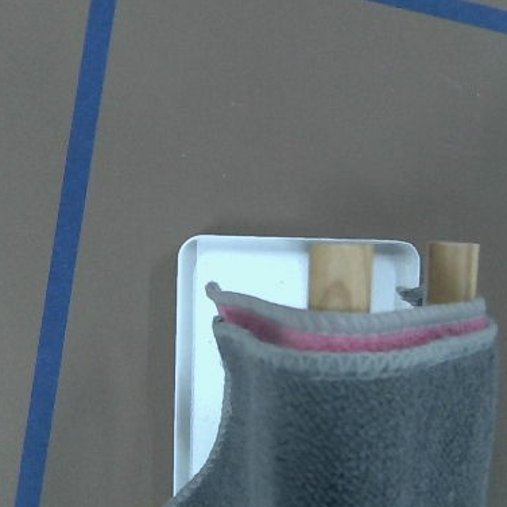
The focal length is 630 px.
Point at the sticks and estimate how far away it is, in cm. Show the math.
Pixel: (340, 277)
Edge pixels: (341, 243), (341, 310)
Apparent size = 310 - 243 = 67 px
Physical size: about 1.5 cm
Distance = focal length * physical size / apparent size = 630 * 1.5 / 67 = 14.1 cm
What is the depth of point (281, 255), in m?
0.273
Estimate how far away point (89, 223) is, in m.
0.261
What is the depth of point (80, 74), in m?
0.256
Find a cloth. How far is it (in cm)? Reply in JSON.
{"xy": [353, 467], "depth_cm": 13.7}
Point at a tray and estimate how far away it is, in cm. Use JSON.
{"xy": [192, 359], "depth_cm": 27.0}
